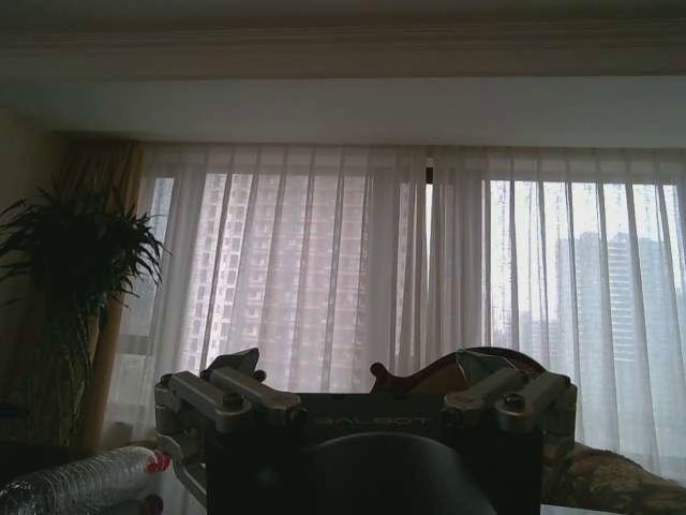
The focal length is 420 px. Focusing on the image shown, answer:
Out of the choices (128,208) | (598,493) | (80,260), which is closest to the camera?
(598,493)

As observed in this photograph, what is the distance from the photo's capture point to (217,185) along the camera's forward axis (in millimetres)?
2838

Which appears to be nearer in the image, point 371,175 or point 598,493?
point 598,493

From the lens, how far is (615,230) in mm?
2499

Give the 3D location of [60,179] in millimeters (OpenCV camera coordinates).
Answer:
(-1871, -541, 2798)

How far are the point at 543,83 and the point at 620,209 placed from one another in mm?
1166

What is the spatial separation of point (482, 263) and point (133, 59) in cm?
220.1

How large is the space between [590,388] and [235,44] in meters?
2.587

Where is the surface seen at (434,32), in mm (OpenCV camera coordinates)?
(427, -1012, 1855)

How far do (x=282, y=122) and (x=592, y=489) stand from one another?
2168mm

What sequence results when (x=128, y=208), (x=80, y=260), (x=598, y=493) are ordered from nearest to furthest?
(x=598, y=493) < (x=80, y=260) < (x=128, y=208)

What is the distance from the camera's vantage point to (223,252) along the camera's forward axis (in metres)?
2.718

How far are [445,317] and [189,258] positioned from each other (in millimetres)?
1670

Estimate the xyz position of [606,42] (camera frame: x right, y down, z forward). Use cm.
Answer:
(113.8, -92.6, 176.9)

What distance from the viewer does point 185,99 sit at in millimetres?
2201

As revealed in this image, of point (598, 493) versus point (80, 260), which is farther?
point (80, 260)

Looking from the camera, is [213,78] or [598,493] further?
[213,78]

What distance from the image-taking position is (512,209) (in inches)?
102.70

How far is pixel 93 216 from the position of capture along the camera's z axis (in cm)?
186.4

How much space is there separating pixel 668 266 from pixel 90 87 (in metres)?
3.336

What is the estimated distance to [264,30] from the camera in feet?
6.415

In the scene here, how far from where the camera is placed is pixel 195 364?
2.535 metres

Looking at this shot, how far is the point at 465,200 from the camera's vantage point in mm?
2656
